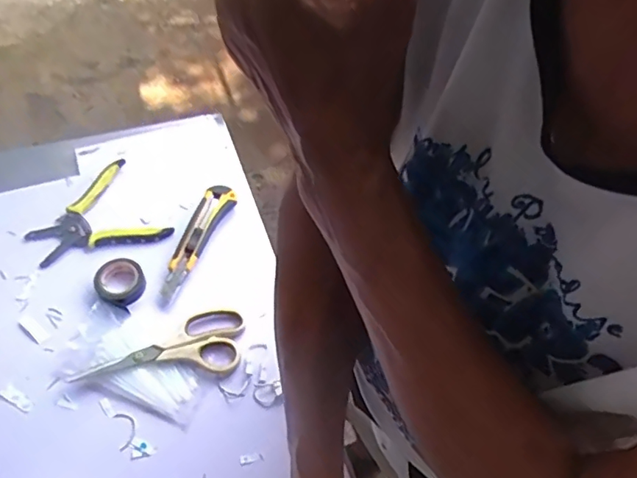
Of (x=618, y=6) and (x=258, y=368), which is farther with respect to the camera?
(x=258, y=368)

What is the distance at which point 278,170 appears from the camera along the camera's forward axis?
5.579ft

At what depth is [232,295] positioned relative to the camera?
0.611m

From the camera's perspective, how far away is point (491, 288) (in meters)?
0.281

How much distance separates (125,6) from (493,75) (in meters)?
2.266

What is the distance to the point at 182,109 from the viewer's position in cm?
188.7

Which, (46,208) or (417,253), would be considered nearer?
(417,253)

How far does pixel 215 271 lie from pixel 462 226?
0.405 meters

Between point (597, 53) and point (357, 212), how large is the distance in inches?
4.30

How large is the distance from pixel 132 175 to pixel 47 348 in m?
0.253

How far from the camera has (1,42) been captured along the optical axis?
2076 millimetres

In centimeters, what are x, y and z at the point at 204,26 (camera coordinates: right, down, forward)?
(-47.6, -89.2, 216.8)

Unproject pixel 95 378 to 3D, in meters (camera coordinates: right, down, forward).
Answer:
(-0.237, 0.148, 0.548)

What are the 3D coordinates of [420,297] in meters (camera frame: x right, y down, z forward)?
(0.048, 0.027, 0.242)

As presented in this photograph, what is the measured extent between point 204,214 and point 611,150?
0.543m

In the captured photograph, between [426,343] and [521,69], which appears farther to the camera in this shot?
[426,343]

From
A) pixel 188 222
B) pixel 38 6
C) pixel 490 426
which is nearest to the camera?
pixel 490 426

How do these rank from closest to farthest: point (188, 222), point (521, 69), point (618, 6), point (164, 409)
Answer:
point (618, 6) → point (521, 69) → point (164, 409) → point (188, 222)

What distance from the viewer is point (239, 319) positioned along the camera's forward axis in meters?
0.598

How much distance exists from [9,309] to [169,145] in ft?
0.991

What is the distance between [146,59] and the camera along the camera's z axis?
2.056m

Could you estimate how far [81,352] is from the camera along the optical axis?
0.566 meters

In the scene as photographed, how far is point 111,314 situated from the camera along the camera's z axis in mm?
590
